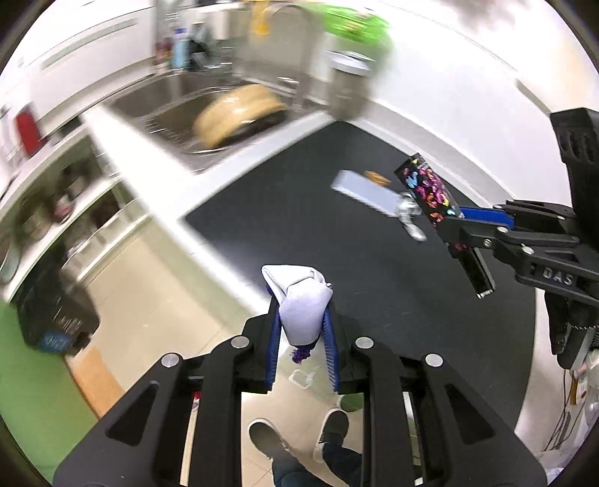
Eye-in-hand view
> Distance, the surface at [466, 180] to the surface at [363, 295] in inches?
roughly 18.1 inches
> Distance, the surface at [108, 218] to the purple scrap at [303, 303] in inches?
roughly 54.0 inches
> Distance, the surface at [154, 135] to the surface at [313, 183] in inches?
roughly 14.6 inches
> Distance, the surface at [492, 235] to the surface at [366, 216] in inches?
roughly 9.0 inches
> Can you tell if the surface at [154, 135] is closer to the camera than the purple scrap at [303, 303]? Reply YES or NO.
NO
